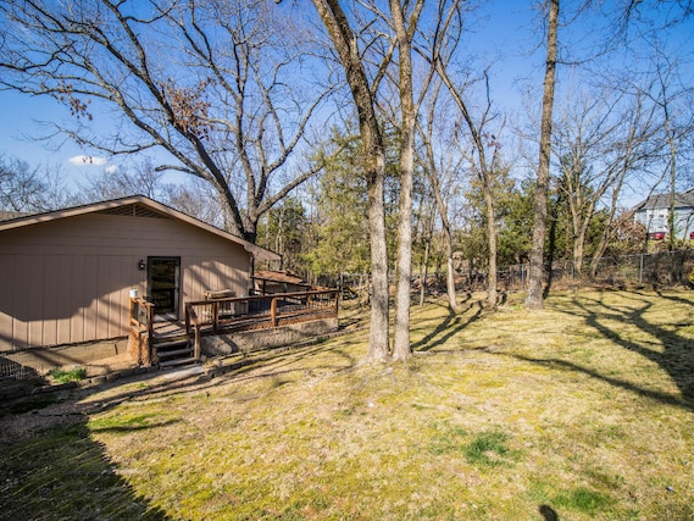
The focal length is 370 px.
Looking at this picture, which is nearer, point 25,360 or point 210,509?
point 210,509

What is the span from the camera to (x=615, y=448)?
3646 mm

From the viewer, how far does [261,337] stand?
34.6ft

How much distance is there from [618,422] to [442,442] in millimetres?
1950

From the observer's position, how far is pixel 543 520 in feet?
9.27

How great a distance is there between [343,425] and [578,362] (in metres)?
4.14

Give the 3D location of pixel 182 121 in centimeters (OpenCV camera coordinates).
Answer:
(-593, -500, 1314)

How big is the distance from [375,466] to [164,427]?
337cm

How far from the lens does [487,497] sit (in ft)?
10.3

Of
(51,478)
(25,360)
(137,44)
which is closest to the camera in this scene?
(51,478)

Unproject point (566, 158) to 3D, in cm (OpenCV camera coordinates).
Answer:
(1267, -591, 2143)

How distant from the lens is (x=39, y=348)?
8640 mm

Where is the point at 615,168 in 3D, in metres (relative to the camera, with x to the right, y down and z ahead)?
(14.51, -4.95, 20.11)

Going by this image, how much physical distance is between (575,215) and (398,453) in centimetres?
2038

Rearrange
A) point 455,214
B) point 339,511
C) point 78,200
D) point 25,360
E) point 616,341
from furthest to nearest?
point 78,200 > point 455,214 > point 25,360 > point 616,341 > point 339,511

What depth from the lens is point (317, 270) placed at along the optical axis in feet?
54.0

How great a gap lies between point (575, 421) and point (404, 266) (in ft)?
11.2

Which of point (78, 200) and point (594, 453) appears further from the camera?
point (78, 200)

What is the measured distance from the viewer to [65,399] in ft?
23.3

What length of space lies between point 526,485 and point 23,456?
20.2ft

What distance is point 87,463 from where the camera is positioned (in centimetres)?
454

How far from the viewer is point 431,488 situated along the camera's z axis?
10.9 feet
